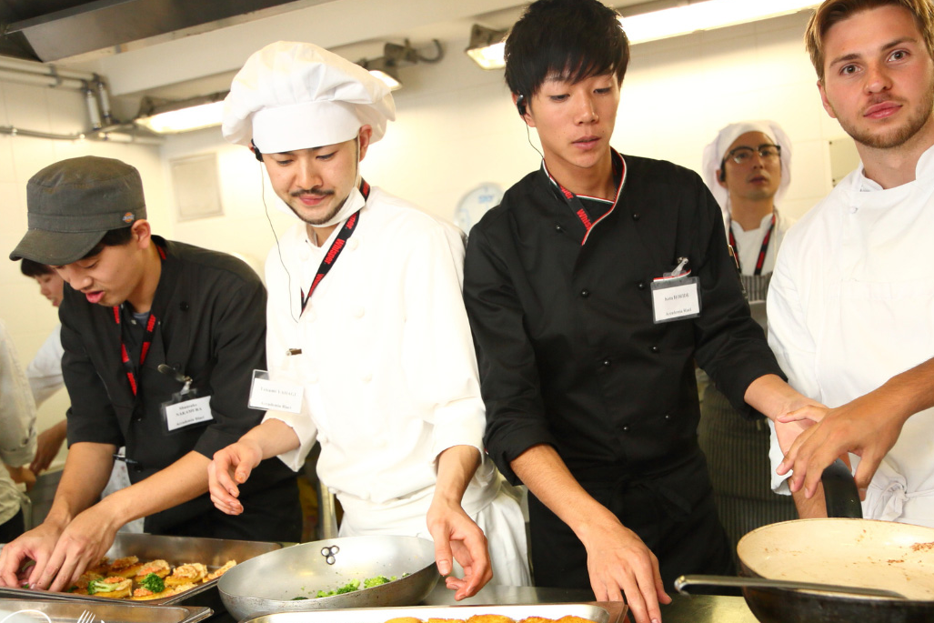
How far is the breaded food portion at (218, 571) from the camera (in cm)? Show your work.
Endpoints: (203, 582), (236, 561)
Physical size ≈ 8.2 cm
Size in the image = √((236 − 203)² + (582 − 561)²) = 39 px
Focal length ≈ 830 px
Distance = focal length × physical size / size in the image = 830 × 8.2 / 39 = 174.5 cm
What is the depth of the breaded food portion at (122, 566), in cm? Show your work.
Endpoints: (110, 563), (139, 563)
Physical size ≈ 6.5 cm
Size in the image = 139 − 110 = 29 px
Distance = focal length × physical size / size in the image = 830 × 6.5 / 29 = 186.0 cm
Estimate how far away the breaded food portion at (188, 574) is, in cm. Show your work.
Endpoints: (165, 577), (207, 572)
Physical size ≈ 9.0 cm
Size in the image = √((207 − 165)² + (577 − 572)²) = 42 px
Distance = focal length × physical size / size in the image = 830 × 9.0 / 42 = 177.9 cm
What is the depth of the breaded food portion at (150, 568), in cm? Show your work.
Endpoints: (138, 569), (171, 569)
Physical size ≈ 7.2 cm
Size in the image = 171 − 138 = 33 px
Distance = focal length × physical size / size in the image = 830 × 7.2 / 33 = 181.1 cm
